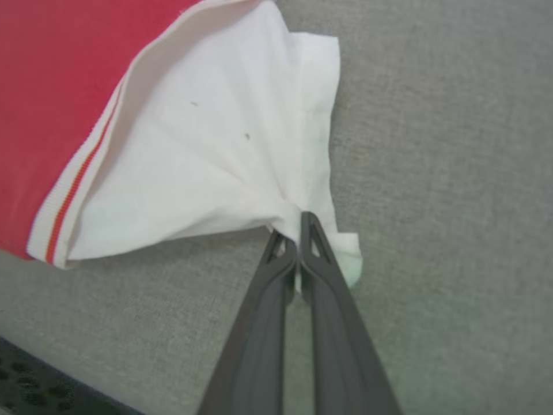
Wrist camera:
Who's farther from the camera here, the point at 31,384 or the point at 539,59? the point at 539,59
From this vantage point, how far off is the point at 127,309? 12.5 centimetres
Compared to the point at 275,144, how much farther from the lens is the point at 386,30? 3.2 centimetres
